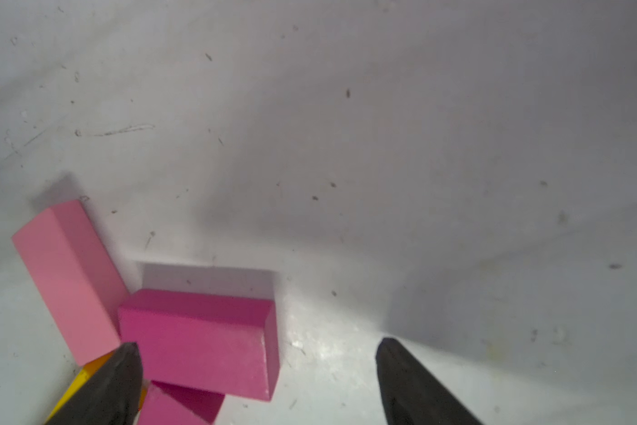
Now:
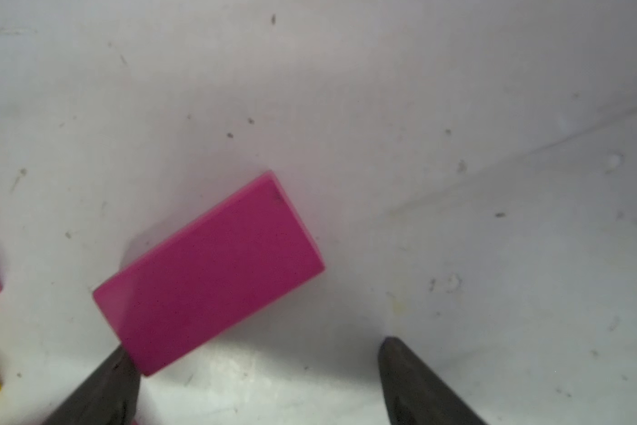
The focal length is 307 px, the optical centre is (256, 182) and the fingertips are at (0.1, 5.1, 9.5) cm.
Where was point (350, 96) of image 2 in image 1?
[430, 156]
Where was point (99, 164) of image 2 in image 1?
[208, 226]
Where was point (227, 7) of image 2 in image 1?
[304, 88]
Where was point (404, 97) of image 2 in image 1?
[488, 153]
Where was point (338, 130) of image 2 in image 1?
[420, 189]
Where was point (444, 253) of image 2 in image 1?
[546, 304]
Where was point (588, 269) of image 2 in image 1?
out of view
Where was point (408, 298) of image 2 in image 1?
[506, 347]
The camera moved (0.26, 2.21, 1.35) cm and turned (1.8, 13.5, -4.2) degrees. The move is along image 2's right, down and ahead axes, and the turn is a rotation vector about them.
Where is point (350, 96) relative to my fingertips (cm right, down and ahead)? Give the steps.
Match in image 1: (430, 156)
Lens distortion: small
Without the rotation = (430, 156) rotated by (-1.8, -13.5, 4.2) degrees = (345, 177)
Parallax in y = 177 − 96 = 81 px
Pixels from centre = 177 − 182 = -5 px
Depth = (focal length × move down − pixels from centre × move ahead) ÷ parallax = (307 × 2.21 − (-5) × 1.35) ÷ 81 = (678.47 − (-6.75)) ÷ 81 = 685.22 ÷ 81 = 8.5 cm
Right of the camera ≈ 2.6 cm
Down from the camera ≈ -2.2 cm
From the fingertips = (right, down, depth) − fingertips = (2.6, -2.2, 8.5) − (0.1, 5.1, 9.5) = (2.5, -7.3, -1.0) cm
Between the fingers? no
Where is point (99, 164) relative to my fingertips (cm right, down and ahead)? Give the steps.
Match in image 1: (208, 226)
Lens distortion: small, but non-square pixels can throw off triangulation
Depth by eye ≈ 9.6 cm
Right of the camera = (x − centre x) × depth ÷ focal length = (99 − 256) × 9.6 ÷ 307 = -4.9 cm
Down from the camera = (y − centre y) × depth ÷ focal length = (164 − 182) × 9.6 ÷ 307 = -0.6 cm
From the fingertips = (right, down, depth) − fingertips = (-4.9, -0.6, 9.6) − (0.1, 5.1, 9.5) = (-5.0, -5.7, 0.1) cm
Between the fingers? no
